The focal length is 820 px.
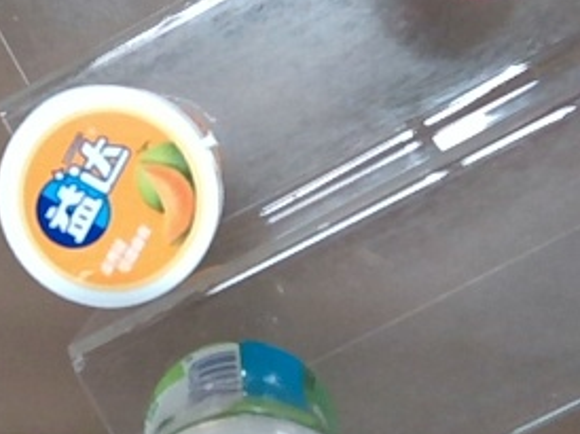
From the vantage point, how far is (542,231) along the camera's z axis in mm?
229

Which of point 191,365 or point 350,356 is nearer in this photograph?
point 191,365

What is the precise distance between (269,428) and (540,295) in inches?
4.34

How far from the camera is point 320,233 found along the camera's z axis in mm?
231

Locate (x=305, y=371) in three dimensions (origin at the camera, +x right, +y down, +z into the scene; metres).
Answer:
(0.004, 0.040, 0.213)

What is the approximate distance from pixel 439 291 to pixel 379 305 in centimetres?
1.7

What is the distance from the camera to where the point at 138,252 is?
0.197m

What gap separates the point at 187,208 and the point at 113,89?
0.034 metres

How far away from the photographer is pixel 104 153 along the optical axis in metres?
0.193

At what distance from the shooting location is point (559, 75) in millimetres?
366

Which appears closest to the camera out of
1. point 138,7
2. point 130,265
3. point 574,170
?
point 130,265

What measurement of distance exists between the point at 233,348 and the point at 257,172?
162 mm

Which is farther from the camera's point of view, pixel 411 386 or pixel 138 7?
pixel 138 7

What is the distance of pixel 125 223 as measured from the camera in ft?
0.641

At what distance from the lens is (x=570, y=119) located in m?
0.227

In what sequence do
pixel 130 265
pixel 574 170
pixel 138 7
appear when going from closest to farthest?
pixel 130 265 → pixel 574 170 → pixel 138 7

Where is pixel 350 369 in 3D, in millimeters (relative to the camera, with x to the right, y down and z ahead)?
(17, 43, 232)

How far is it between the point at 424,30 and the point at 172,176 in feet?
0.658

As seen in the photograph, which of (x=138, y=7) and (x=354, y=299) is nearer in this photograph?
(x=354, y=299)

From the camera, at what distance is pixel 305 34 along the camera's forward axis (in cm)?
36.0

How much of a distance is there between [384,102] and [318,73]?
1.25 inches

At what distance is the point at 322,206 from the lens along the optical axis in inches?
14.31

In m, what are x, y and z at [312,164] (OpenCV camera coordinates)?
(0.009, -0.023, 0.365)
